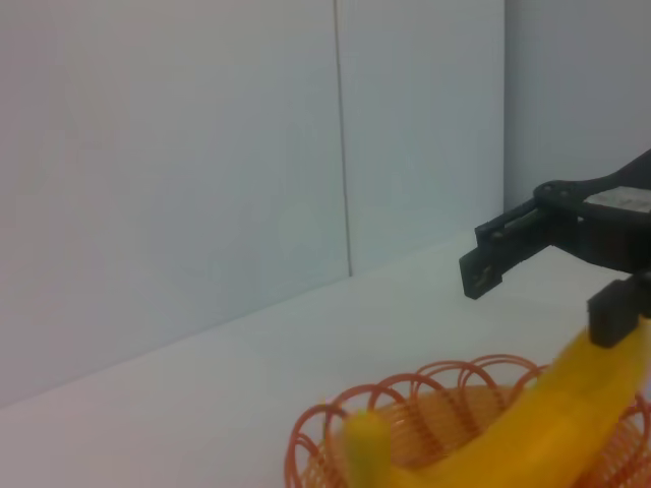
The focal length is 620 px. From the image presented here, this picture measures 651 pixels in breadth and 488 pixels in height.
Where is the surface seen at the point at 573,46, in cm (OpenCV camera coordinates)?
(33.3, -26.3, 81.9)

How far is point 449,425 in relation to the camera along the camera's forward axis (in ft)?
1.066

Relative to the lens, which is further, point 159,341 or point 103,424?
point 159,341

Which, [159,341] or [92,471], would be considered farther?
[159,341]

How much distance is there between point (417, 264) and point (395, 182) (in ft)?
0.325

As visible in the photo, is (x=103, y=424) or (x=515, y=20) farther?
(x=515, y=20)

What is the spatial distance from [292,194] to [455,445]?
0.330 m

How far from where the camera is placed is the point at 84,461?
35.9cm

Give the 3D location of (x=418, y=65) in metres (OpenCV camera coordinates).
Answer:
(0.115, -0.210, 0.720)

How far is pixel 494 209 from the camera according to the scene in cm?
90.2

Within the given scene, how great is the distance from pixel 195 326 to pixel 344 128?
25.5cm

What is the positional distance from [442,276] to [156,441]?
38.1 cm

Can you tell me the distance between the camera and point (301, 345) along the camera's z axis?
1.652 feet

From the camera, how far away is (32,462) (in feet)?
1.187

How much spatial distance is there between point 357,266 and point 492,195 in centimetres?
30.3

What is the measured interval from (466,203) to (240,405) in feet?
1.721

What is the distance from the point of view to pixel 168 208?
1.642 feet

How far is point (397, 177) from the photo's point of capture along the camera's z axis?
71.9cm

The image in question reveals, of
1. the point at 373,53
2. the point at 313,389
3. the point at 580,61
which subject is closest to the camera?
the point at 313,389

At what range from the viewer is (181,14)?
1.592 ft

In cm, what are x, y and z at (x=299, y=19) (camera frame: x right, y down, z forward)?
(-1.8, -21.0, 57.6)

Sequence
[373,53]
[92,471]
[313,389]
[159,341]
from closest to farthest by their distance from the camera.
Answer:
[92,471] → [313,389] → [159,341] → [373,53]

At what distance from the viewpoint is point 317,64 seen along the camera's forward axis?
60.1 cm
